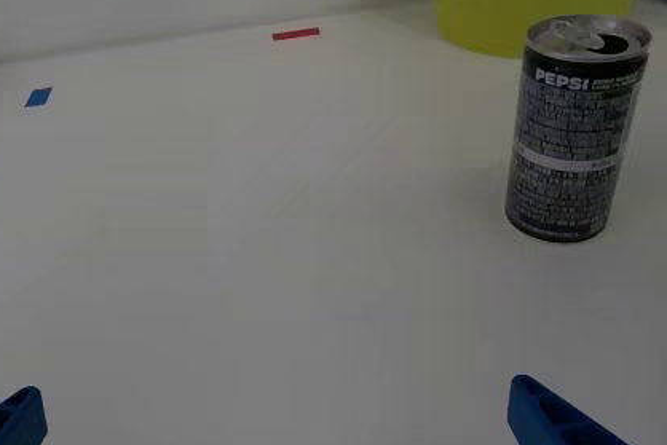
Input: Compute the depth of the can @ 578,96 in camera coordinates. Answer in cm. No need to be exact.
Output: Close to 27 centimeters.
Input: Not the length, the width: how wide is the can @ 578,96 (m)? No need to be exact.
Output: Best guess: 0.05 meters.
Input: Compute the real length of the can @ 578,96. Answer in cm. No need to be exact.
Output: I make the can @ 578,96 about 11 centimeters.
